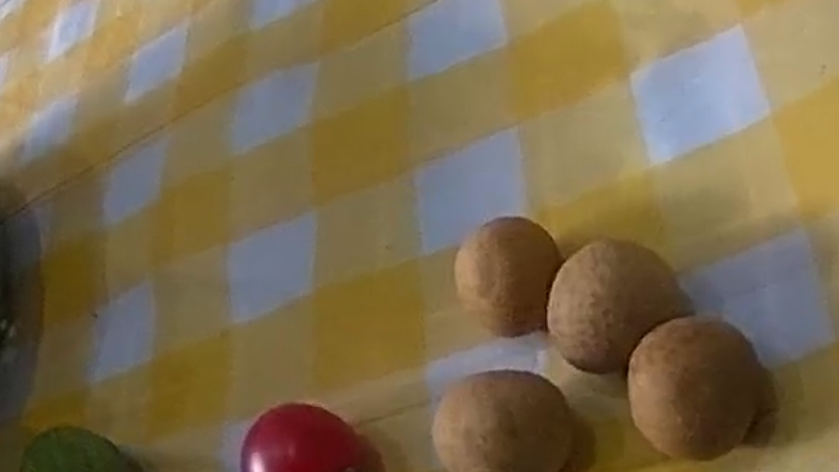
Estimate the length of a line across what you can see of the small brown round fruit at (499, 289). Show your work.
Physical size ≈ 2.5 cm
Edge pixels: (489, 331), (518, 217)
Size in pixels = sqrt((518 - 489)^2 + (331 - 217)^2) = 118 px
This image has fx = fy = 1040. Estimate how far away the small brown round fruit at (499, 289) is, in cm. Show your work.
Depth = focal length * physical size / size in pixels = 1040 * 2.5 / 118 = 22.0 cm
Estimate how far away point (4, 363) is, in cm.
32.5
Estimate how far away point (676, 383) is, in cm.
18.8
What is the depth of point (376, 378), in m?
0.25
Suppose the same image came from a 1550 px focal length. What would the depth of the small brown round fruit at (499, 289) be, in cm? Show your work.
Depth = focal length * physical size / size in pixels = 1550 * 2.5 / 118 = 32.8 cm
